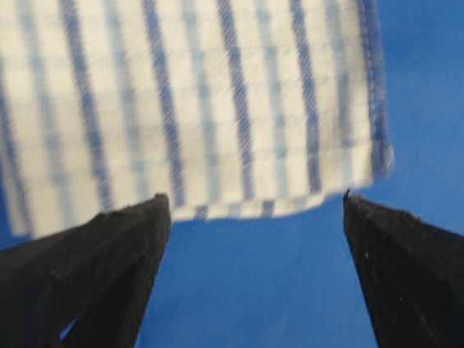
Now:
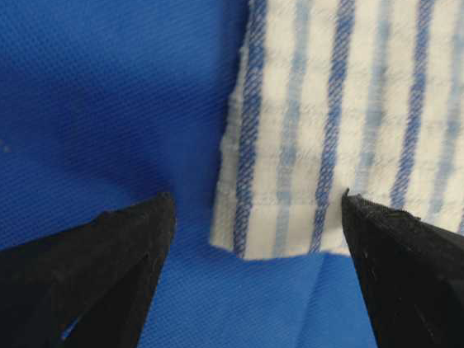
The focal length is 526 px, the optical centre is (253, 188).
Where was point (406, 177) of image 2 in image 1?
[175, 141]
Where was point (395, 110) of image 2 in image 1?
[143, 85]
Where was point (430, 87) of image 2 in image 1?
[171, 60]
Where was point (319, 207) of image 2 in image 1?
[100, 182]
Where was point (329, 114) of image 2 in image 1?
[82, 100]
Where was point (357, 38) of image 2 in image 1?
[89, 32]
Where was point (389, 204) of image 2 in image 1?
[166, 167]
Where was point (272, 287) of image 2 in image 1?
hidden
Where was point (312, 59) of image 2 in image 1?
[51, 58]
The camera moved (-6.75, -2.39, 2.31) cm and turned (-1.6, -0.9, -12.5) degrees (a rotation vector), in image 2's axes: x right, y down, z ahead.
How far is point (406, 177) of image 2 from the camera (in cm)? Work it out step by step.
In image 1: (175, 141)
Lens distortion: small
Corrected for the turn = (175, 141) rotated by (1.6, 0.9, 12.5) degrees = (197, 111)
Disparity in x = 197 - 406 = -209 px
Pixels from centre = 197 - 253 = -56 px
Depth = (focal length * move right - pixels from centre * move ahead) / disparity = (526 * (-6.75) - (-56) * 2.31) / (-209) = (-3550.5 - (-129.36)) / (-209) = -3421.14 / (-209) = 16.4 cm
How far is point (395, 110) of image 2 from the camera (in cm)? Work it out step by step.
In image 1: (143, 85)
Lens distortion: small
Corrected for the turn = (143, 85) rotated by (1.6, 0.9, 12.5) degrees = (177, 49)
Disparity in x = 177 - 395 = -218 px
Pixels from centre = 177 - 253 = -76 px
Depth = (focal length * move right - pixels from centre * move ahead) / disparity = (526 * (-6.75) - (-76) * 2.31) / (-218) = (-3550.5 - (-175.56)) / (-218) = -3374.94 / (-218) = 15.5 cm
